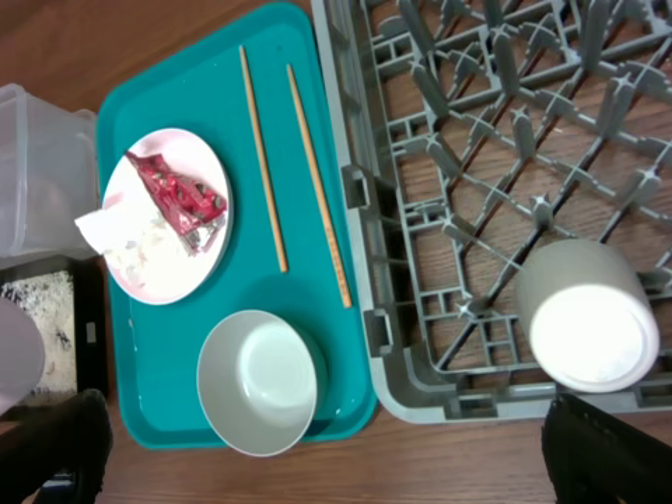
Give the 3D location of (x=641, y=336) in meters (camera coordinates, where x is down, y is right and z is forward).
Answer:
(0.037, 0.133, 0.199)

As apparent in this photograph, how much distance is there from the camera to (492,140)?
0.351 metres

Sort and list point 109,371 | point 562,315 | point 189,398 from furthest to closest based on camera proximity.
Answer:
point 109,371
point 189,398
point 562,315

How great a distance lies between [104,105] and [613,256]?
1.791 ft

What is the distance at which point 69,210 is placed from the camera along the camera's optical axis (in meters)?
0.504

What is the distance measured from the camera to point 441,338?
0.353 m

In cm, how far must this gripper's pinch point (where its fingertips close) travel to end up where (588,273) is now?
17.9

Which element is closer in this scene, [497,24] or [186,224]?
[497,24]

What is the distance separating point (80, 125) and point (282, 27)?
0.279 m

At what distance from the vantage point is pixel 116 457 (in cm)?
50.4

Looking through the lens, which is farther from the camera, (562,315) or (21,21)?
(21,21)

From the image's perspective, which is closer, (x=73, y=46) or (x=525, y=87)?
(x=525, y=87)

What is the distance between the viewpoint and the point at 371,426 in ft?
1.251

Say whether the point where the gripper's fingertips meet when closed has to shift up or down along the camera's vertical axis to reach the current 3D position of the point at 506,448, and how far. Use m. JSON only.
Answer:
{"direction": "down", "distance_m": 0.110}

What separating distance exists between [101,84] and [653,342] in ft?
2.044

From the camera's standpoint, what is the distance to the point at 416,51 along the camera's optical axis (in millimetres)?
363

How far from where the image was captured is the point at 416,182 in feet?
1.232

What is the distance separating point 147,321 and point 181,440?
133 mm

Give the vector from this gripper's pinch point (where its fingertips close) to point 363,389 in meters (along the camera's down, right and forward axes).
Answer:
(0.082, 0.025, 0.288)

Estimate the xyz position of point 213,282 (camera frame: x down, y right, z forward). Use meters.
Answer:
(0.031, -0.125, 0.462)

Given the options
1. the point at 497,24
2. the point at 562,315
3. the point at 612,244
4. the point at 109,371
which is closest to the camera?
the point at 562,315

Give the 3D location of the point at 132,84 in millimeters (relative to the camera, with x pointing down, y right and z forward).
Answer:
(-195, -237, 520)

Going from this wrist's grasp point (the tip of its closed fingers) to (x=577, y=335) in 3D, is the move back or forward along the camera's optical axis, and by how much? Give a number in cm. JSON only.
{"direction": "forward", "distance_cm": 11.5}

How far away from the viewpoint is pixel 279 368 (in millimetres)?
417

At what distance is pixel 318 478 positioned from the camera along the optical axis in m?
0.397

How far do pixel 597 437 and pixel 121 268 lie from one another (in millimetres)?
506

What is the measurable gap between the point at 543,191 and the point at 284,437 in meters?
0.283
